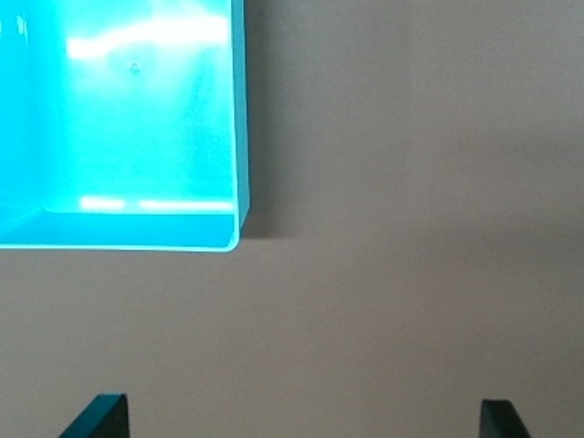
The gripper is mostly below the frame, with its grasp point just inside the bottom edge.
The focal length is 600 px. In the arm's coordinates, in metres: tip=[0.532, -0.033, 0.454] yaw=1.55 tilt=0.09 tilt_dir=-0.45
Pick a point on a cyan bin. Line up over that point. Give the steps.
Cyan bin: pixel (233, 33)
Going straight down, the gripper lands at: (349, 190)
Gap right in the picture: about -0.097 m
Gap up in the picture: about 0.151 m
Picture right, in the arm's axes = (cos(yaw), sin(yaw)) = (cos(1.55), sin(1.55)) = (0.021, 1.000)
Picture up, in the arm's axes = (-sin(yaw), cos(yaw)) = (-1.000, 0.021)
Move = gap right * picture right + gap up * picture up = -0.097 * (0.021, 1.000) + 0.151 * (-1.000, 0.021) = (-0.153, -0.094) m
Target = tip + move = (0.532, -0.033) + (-0.153, -0.094) = (0.379, -0.127) m
Length of the move = sqrt((-0.153)^2 + (-0.094)^2) = 0.180 m
Lined up to begin with (within 0.02 m)? 0.180 >= 0.02, so no
